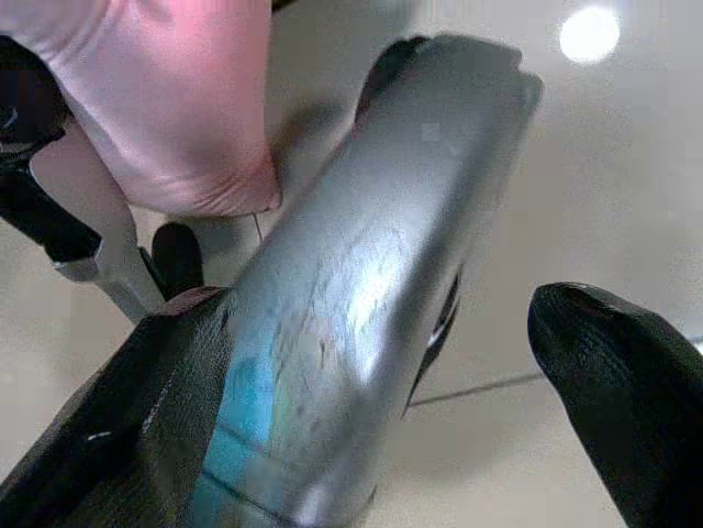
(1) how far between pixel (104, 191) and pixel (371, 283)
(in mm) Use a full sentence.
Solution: The real-world distance between pixel (104, 191) and pixel (371, 283) is approximately 388 millimeters.
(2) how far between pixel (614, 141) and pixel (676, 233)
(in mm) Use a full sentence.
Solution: The real-world distance between pixel (614, 141) and pixel (676, 233) is approximately 107 millimeters.
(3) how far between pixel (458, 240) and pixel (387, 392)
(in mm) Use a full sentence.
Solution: The real-world distance between pixel (458, 240) and pixel (387, 392) is approximately 58 millimeters.
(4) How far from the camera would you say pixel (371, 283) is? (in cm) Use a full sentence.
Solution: Pixel (371, 283) sits 13.3 centimeters from the camera.
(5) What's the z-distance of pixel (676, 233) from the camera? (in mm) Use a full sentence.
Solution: The range from the camera to pixel (676, 233) is 423 millimeters.
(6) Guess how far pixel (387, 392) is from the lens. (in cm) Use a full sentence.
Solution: The camera is separated from pixel (387, 392) by 13.0 centimeters.
